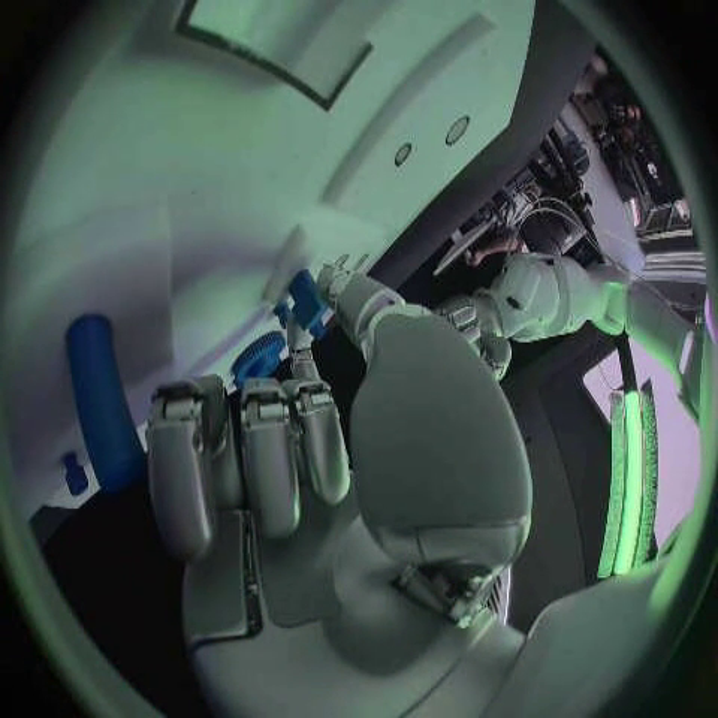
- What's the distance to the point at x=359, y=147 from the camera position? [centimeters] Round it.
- That's 7 centimeters.
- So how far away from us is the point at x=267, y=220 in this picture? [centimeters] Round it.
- It's about 7 centimeters away.
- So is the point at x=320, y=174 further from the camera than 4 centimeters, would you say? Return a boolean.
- True
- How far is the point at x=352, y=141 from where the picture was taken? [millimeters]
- Depth: 68 millimeters.
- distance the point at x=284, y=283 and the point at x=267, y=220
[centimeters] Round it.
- Somewhere around 5 centimeters.
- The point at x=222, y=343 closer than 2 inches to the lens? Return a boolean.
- False
